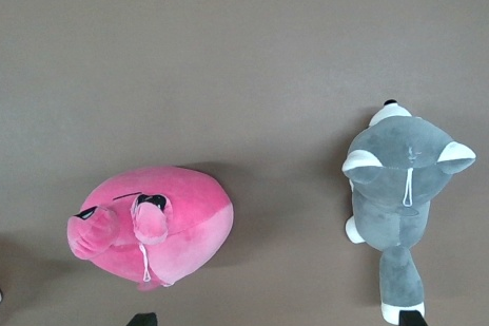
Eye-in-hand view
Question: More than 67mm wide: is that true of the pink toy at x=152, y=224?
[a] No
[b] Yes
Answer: b

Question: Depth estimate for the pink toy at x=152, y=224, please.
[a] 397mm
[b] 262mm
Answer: a

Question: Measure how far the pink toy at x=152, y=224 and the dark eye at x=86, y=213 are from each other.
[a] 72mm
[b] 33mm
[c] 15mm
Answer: a

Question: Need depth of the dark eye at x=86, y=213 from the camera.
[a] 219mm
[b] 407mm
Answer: b

